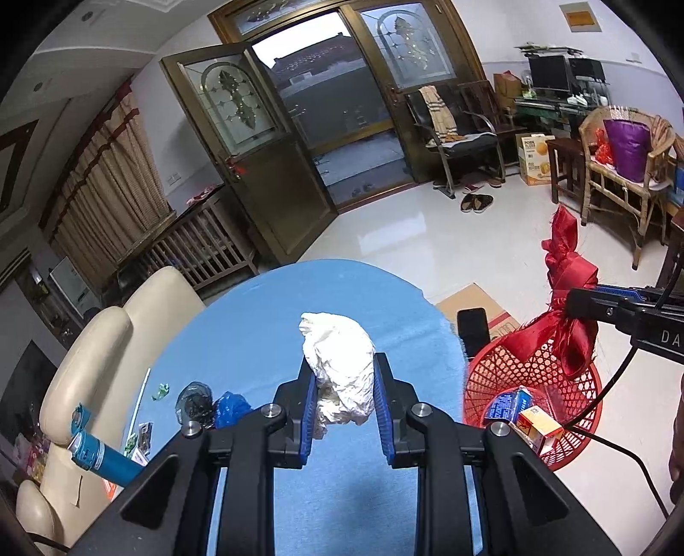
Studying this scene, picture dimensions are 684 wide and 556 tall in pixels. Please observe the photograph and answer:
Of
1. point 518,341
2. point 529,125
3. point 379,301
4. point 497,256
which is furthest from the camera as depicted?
point 529,125

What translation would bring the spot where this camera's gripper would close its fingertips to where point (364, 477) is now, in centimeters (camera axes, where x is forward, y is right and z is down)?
(13.6, 2.8, 19.1)

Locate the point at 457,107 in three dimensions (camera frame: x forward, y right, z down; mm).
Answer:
(1839, 1094, -1766)

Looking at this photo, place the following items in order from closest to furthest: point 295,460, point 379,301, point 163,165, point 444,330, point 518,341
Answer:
point 295,460, point 518,341, point 444,330, point 379,301, point 163,165

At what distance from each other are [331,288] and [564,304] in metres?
0.50

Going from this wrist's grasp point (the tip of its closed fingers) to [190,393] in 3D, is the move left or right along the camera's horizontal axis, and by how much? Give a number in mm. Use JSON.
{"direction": "left", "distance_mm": 249}

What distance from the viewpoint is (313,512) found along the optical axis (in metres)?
0.25

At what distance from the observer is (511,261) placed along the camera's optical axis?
122.6 cm

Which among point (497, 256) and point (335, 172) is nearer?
point (497, 256)

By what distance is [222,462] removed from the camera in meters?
0.06

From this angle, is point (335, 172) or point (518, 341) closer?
point (518, 341)

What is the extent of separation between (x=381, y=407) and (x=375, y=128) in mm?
2765

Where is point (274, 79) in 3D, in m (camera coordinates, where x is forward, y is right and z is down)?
(1.891, -0.662, -2.116)

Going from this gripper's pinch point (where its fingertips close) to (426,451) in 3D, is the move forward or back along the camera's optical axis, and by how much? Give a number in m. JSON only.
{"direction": "back", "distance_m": 0.070}

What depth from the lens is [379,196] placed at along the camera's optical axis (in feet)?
8.61

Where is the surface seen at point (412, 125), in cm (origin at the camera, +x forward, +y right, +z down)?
(208.1, 67.6, -161.6)

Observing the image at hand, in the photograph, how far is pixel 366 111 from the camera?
2164mm

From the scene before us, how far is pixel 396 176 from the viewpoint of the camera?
266.6cm

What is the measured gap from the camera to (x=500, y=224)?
4.895ft

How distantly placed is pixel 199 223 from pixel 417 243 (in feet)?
5.69

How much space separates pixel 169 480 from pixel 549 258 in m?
0.24

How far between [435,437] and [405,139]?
2.69m

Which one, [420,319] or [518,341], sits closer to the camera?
[518,341]

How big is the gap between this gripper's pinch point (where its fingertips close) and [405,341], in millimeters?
295

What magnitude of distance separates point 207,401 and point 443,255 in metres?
1.47

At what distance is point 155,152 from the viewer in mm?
2002

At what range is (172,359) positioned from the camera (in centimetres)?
65.7
